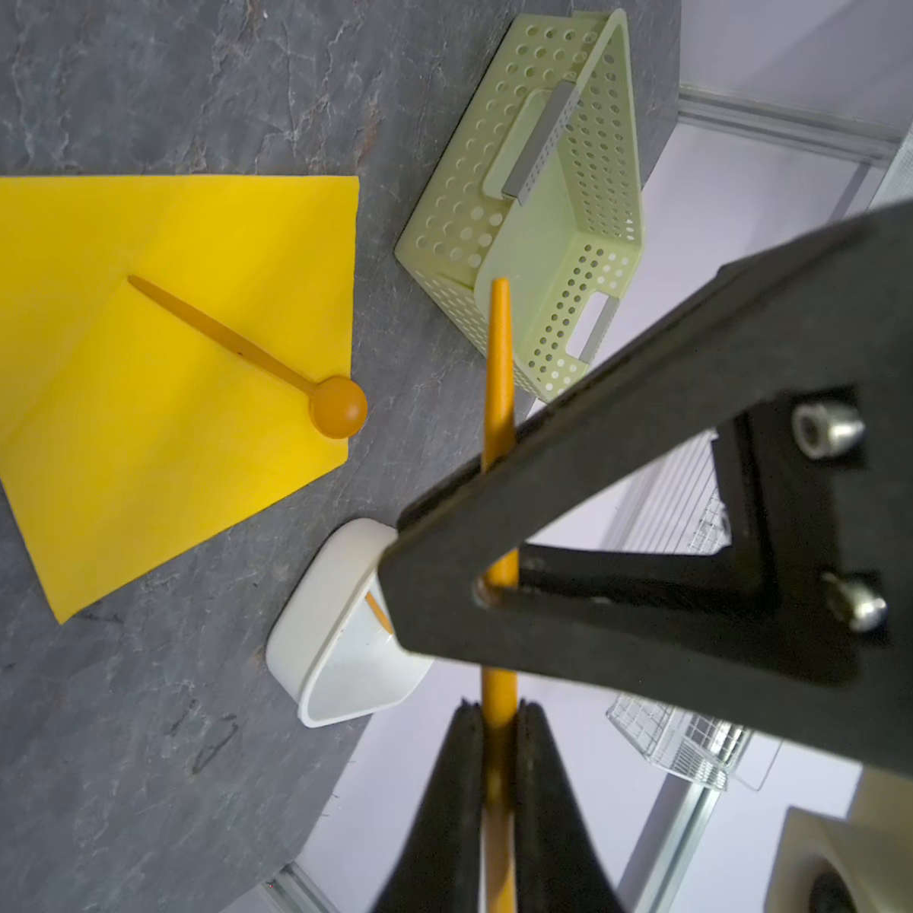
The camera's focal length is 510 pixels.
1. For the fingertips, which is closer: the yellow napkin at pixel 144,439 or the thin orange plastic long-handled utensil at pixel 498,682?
thin orange plastic long-handled utensil
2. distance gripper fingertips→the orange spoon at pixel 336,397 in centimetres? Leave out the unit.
29.6
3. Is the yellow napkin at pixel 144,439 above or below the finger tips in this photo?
above
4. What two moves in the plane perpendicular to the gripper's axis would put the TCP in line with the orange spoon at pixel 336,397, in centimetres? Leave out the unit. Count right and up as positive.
[-10.6, -4.9]
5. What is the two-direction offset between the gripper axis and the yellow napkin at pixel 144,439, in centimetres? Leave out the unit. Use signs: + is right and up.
[-18.0, -3.3]
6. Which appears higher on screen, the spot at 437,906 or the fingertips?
the fingertips
